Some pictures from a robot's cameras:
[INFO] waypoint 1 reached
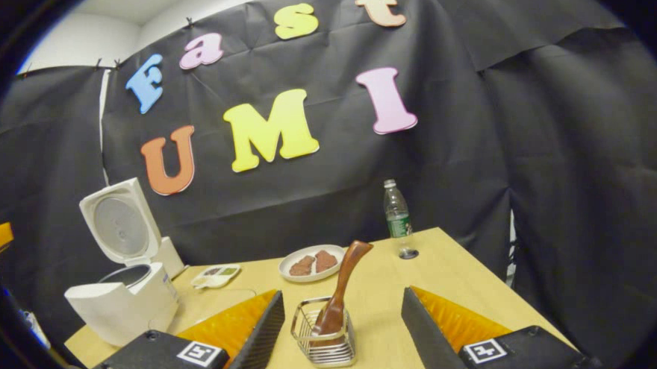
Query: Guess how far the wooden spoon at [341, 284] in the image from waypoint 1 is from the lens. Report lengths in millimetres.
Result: 301
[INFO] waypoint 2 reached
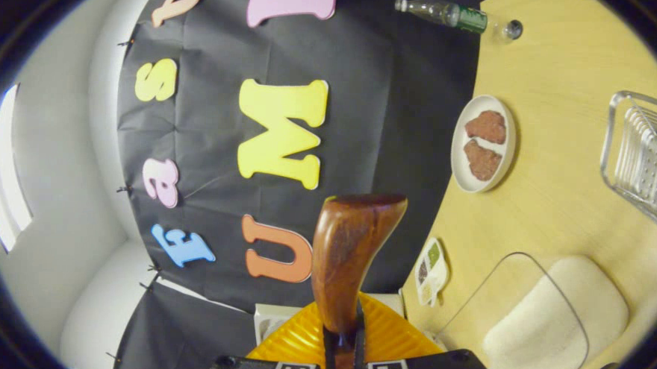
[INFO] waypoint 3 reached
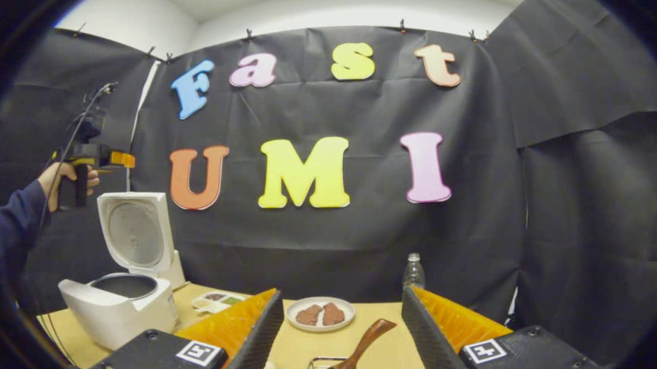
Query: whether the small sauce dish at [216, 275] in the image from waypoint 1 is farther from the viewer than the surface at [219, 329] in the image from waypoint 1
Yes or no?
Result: yes
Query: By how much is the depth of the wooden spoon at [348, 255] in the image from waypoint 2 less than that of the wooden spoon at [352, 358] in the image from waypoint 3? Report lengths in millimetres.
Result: 177
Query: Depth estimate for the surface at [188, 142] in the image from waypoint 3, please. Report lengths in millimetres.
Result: 948
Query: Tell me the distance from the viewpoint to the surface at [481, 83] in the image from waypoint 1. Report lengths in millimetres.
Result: 759
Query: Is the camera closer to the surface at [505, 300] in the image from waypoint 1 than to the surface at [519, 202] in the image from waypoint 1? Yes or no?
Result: yes
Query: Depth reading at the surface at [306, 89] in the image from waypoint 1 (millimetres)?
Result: 872
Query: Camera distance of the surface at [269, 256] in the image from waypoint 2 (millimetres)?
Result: 869
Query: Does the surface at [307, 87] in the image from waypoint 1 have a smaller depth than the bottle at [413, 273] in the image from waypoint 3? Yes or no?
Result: no
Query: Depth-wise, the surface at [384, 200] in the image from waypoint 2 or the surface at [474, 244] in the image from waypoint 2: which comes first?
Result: surface at [384, 200] in the image from waypoint 2
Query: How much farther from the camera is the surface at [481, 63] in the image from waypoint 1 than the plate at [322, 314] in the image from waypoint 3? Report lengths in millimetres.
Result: 101
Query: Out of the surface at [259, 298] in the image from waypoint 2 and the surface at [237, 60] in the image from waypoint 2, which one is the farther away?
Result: surface at [259, 298] in the image from waypoint 2
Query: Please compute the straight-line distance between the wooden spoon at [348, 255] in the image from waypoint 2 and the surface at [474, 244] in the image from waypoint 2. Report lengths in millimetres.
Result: 461
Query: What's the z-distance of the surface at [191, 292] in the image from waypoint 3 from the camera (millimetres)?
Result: 707
